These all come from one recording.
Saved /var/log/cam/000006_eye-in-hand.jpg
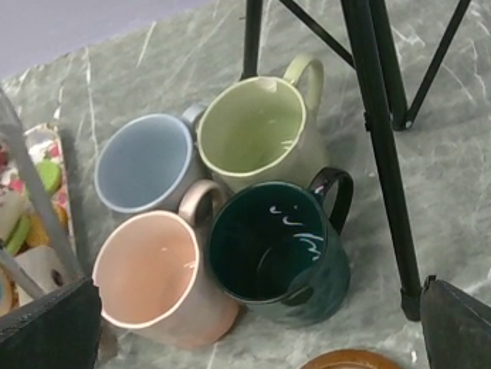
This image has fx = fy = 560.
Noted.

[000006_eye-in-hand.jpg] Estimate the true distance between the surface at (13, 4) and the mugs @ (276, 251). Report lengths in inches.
Approx. 17.0 inches

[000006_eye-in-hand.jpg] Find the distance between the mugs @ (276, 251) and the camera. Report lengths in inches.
Approx. 17.4 inches

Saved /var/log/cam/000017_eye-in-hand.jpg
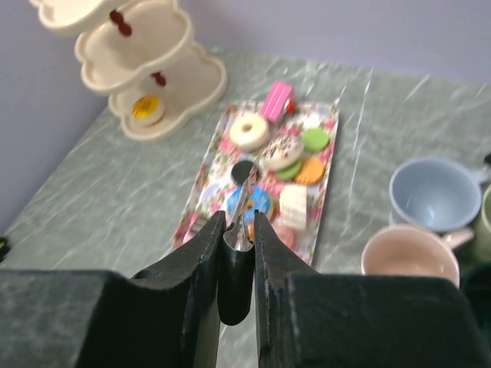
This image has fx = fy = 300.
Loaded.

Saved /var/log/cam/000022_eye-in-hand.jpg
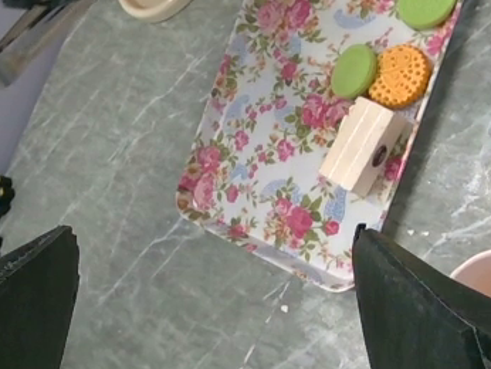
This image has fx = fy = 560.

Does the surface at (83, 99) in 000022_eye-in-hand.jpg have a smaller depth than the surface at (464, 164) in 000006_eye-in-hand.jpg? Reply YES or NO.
NO

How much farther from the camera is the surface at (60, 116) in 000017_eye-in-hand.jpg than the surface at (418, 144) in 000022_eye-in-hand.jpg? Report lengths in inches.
9.9 inches

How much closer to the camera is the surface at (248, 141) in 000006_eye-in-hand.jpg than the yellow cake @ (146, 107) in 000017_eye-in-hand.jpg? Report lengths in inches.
5.8 inches

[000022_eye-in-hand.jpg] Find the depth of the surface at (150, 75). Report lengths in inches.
Approx. 24.7 inches

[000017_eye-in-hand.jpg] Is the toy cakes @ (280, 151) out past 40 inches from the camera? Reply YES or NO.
NO

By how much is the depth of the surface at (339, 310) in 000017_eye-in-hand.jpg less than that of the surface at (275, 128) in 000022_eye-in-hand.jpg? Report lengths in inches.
18.1 inches

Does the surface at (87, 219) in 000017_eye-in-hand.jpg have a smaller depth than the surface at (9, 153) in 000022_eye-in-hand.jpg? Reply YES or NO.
YES

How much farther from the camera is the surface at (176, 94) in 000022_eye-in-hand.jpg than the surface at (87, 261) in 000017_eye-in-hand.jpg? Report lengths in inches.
3.3 inches

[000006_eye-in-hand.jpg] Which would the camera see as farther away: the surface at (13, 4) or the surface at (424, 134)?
The surface at (13, 4)

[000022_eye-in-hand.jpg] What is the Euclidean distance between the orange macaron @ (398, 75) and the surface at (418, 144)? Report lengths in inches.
Approx. 2.1 inches

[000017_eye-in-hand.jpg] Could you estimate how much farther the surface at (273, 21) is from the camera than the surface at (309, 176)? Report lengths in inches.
Approx. 4.6 inches

